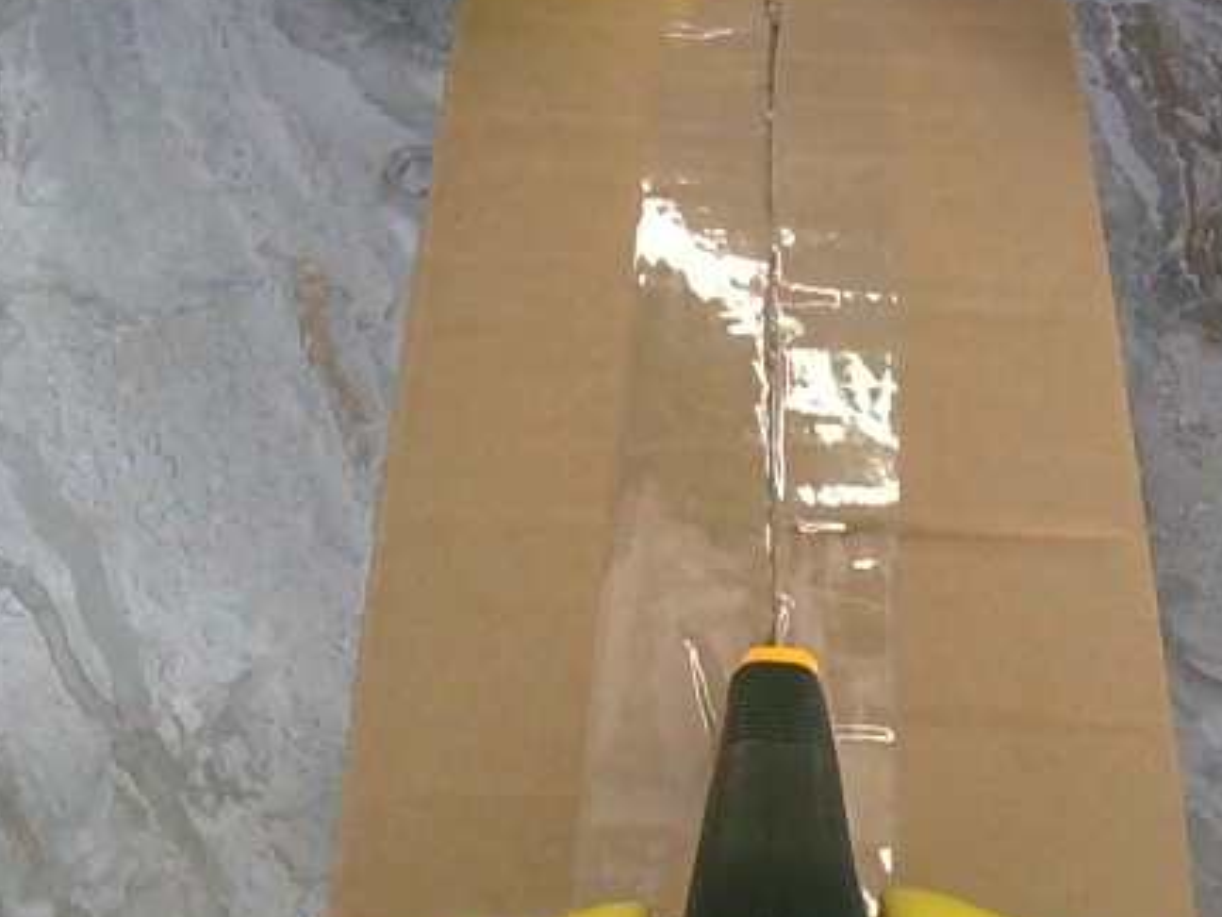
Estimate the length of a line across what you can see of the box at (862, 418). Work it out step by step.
Real size ≈ 12.7 cm
Opposite edges: (397, 400), (1129, 429)
Apparent size = √((1129 - 397)² + (429 - 400)²) = 733 px
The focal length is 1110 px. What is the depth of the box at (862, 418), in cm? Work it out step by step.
Depth = focal length · real size / apparent size = 1110 · 12.7 / 733 = 19.2 cm
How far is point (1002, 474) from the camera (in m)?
0.19
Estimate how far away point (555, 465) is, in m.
0.18
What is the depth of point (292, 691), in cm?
33.8
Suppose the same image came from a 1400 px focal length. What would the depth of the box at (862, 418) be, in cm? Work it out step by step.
Depth = focal length · real size / apparent size = 1400 · 12.7 / 733 = 24.3 cm
